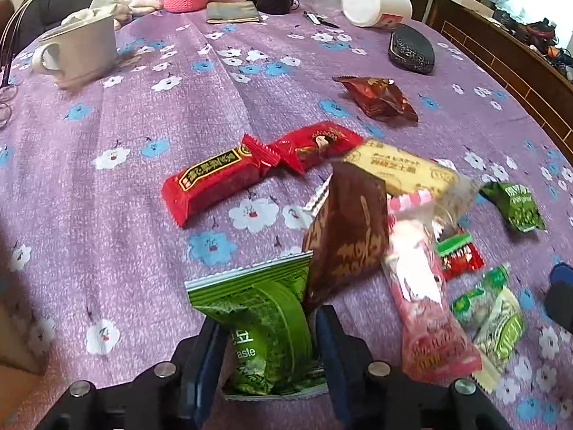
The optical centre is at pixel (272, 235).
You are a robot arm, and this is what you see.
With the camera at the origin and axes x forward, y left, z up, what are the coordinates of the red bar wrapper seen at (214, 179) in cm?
(15.6, 3.1, 3.1)

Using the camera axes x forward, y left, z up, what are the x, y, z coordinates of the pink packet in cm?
(10.9, -7.6, -5.3)

